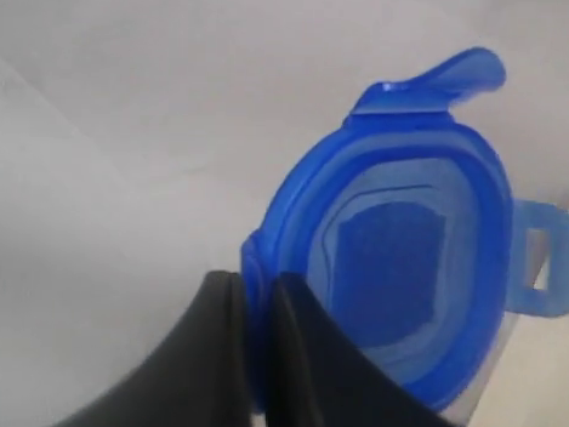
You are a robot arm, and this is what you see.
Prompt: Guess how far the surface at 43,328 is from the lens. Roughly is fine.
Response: 41 centimetres

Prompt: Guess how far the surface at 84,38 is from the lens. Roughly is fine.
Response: 38 centimetres

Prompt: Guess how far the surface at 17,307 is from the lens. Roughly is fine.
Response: 40 centimetres

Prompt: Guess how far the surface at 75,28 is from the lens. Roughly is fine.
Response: 37 centimetres

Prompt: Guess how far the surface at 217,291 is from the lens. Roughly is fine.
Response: 11 centimetres

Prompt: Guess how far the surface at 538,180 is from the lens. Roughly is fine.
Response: 46 centimetres

